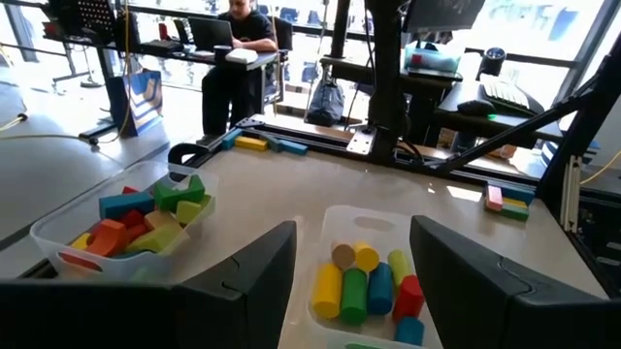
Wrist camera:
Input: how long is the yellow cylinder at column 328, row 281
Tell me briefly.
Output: Maybe 6.5 centimeters.
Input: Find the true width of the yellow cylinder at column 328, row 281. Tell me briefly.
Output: roughly 3.1 centimeters
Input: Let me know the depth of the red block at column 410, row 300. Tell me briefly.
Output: Around 33.9 centimeters.
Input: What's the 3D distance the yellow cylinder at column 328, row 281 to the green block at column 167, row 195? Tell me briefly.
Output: Around 23.8 centimeters, point to point.
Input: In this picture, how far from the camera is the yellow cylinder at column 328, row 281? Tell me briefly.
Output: It's about 37.8 centimeters away.
